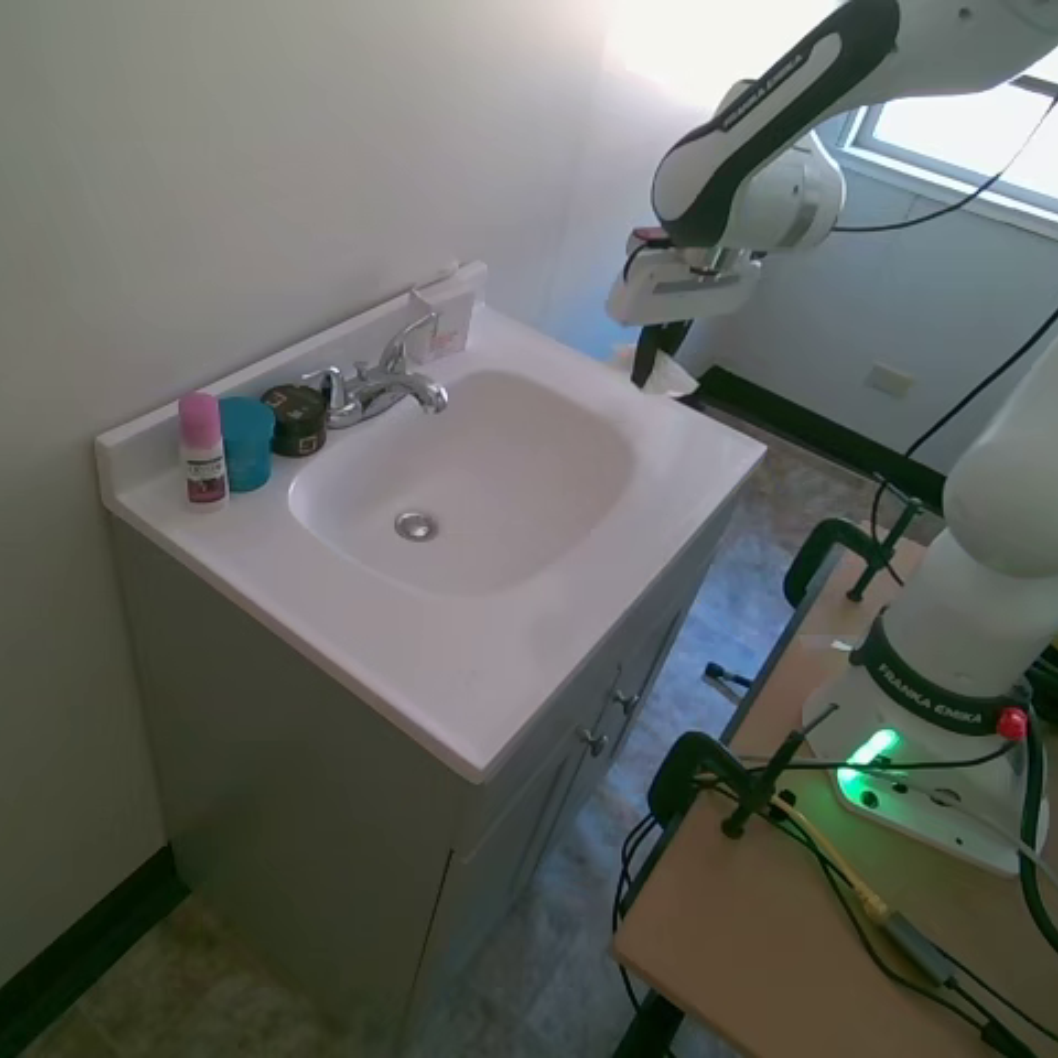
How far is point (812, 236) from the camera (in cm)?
80.4
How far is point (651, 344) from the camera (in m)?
1.00
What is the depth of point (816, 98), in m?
0.65
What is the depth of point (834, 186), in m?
0.78
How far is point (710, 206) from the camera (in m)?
0.75
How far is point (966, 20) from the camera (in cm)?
58.1
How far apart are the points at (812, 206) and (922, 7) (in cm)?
19.6
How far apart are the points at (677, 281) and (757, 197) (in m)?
0.18
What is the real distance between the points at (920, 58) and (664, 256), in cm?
32.5
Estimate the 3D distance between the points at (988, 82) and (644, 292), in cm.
35.4
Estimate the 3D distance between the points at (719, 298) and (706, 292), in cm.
3.0
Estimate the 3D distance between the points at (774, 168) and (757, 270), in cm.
23.1
